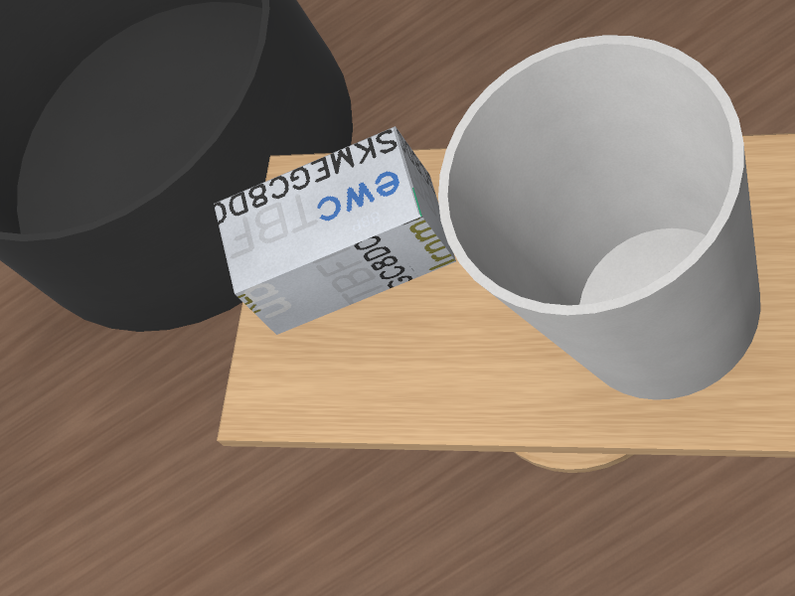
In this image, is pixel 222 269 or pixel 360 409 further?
pixel 222 269

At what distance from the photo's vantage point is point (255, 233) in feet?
2.158

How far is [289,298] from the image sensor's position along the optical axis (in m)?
0.663

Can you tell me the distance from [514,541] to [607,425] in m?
0.100

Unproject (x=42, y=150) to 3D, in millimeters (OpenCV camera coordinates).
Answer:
(-162, -67, 861)

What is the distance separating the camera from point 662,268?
2.086ft

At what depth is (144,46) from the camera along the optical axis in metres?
0.865

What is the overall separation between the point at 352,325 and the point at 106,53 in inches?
10.27

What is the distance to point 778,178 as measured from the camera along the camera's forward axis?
2.097 ft

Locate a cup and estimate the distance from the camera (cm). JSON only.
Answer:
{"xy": [611, 211], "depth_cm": 63.1}

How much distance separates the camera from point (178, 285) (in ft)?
2.514

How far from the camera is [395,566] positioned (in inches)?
28.32

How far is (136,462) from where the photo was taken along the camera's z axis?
2.556 ft

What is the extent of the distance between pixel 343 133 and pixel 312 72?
0.039 m

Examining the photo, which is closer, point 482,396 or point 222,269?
point 482,396

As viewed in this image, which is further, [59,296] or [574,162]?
[59,296]

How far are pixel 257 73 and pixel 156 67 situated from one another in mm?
150

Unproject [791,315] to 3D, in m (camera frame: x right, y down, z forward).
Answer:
(0.129, 0.006, 0.617)
